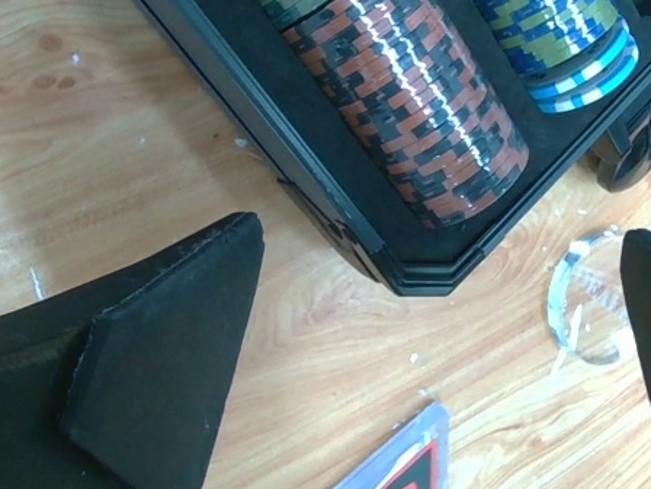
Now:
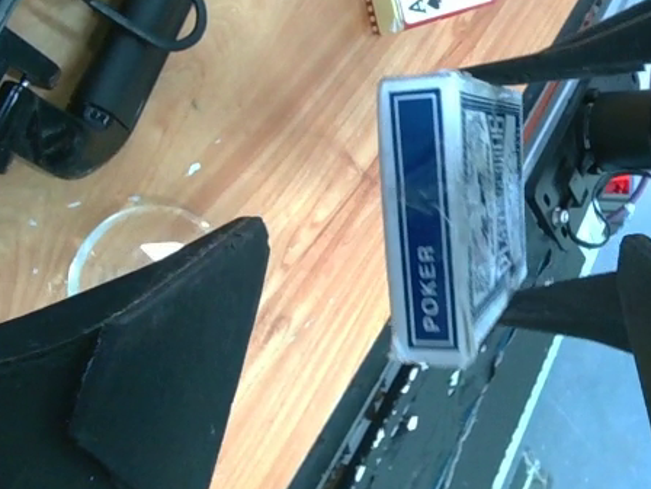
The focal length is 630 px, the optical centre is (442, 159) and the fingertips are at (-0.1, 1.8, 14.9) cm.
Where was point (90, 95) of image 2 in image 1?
[648, 133]
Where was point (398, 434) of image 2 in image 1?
out of view
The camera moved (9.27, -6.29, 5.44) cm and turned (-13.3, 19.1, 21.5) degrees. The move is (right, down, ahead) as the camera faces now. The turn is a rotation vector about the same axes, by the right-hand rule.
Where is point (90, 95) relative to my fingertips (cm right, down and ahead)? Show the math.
Same point in image 1: (648, 133)
Lens distortion: small
Corrected for the turn = (648, 133) rotated by (13.3, -19.1, -21.5) degrees = (388, -47)
Parallax in x = 388 - 90 = 298 px
Pixels from centre = 388 - 442 = -54 px
Depth = (focal length * move right - pixels from centre * move ahead) / parallax = (630 * 9.27 - (-54) * 5.44) / 298 = (5840.1 - (-293.76)) / 298 = 6133.86 / 298 = 20.6 cm
Right of the camera = (x - centre x) * depth / focal length = (90 - 442) * 20.6 / 630 = -11.5 cm
Down from the camera = (y - centre y) * depth / focal length = (95 - 159) * 20.6 / 630 = -2.1 cm
Offset = (right, down, depth) - fingertips = (-11.5, -2.1, 20.6) - (-0.1, 1.8, 14.9) = (-11.4, -3.9, 5.7) cm
If I closed now, would that point be between the fingertips? no
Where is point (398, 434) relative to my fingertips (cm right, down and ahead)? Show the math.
Same point in image 1: out of view, so can't triangulate
Estimated depth ~ 34.6 cm
Right of the camera = (x - centre x) * depth / focal length = (398 - 442) * 34.6 / 630 = -2.4 cm
Down from the camera = (y - centre y) * depth / focal length = (434 - 159) * 34.6 / 630 = 15.1 cm
Offset = (right, down, depth) - fingertips = (-2.4, 15.1, 34.6) - (-0.1, 1.8, 14.9) = (-2.3, 13.3, 19.7) cm
If I closed now, would that point be between the fingertips? no
